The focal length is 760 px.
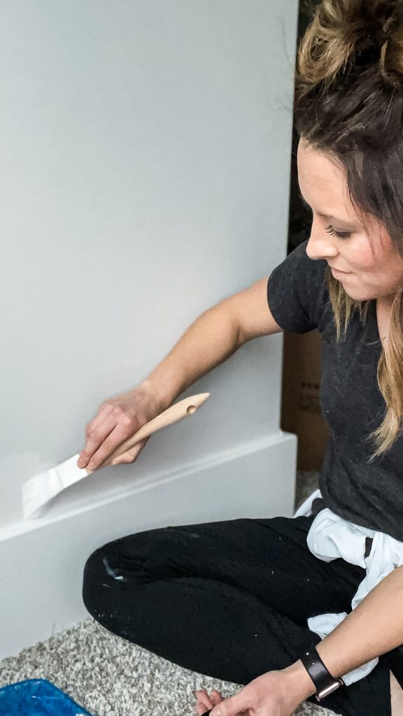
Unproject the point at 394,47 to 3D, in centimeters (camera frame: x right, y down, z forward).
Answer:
(19, -30, 74)

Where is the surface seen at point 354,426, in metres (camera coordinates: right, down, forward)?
(0.21, 0.09, 1.03)

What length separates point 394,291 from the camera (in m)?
0.90

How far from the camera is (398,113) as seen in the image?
2.45ft

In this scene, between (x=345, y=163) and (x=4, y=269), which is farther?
(x=4, y=269)

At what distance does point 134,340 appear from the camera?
1.19m

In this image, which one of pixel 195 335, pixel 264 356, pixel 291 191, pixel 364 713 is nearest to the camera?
pixel 364 713

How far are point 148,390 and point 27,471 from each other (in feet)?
0.70

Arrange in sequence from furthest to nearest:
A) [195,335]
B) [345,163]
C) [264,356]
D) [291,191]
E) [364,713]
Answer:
[291,191] → [264,356] → [195,335] → [364,713] → [345,163]

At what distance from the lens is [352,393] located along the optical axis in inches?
40.0

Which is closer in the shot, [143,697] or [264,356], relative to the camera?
[143,697]

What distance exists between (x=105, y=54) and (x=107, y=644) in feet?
2.85

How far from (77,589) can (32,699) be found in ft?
0.77

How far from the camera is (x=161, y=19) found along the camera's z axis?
1.10 metres

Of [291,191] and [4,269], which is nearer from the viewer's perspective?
[4,269]

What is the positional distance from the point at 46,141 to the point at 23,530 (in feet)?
1.82

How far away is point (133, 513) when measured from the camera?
1.27 metres

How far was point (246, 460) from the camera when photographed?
1.43m

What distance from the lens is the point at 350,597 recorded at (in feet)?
3.56

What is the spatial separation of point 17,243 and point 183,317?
333 millimetres

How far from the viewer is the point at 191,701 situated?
1.07 meters

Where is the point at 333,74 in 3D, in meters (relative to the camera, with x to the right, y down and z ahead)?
(0.14, -0.29, 0.78)

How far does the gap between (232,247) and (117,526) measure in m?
0.50
